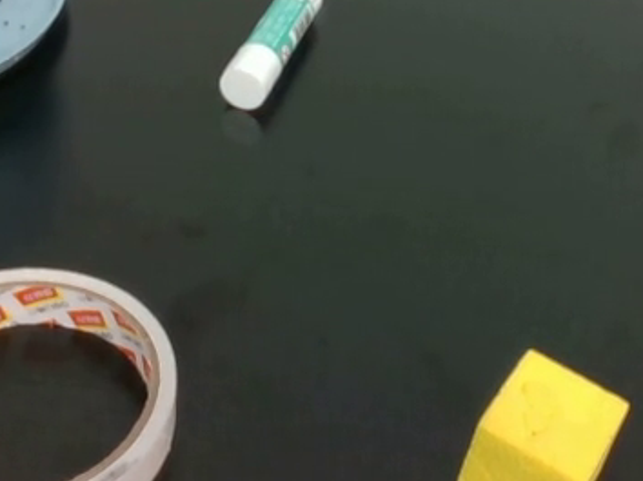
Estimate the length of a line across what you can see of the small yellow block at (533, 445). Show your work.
Actual size: about 3.8 cm
Endpoints: (482, 417), (595, 479)
Size in the image = sqrt((595 - 482)^2 + (479 - 417)^2) = 129 px
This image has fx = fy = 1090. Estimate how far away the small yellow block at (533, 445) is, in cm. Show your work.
Distance from the camera = focal length * actual size / size in the image = 1090 * 3.8 / 129 = 32.1 cm
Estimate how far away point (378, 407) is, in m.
0.380
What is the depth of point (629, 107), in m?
0.538
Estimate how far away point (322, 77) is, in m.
0.516
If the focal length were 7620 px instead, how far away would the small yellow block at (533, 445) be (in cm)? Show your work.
Distance from the camera = focal length * actual size / size in the image = 7620 * 3.8 / 129 = 224.5 cm
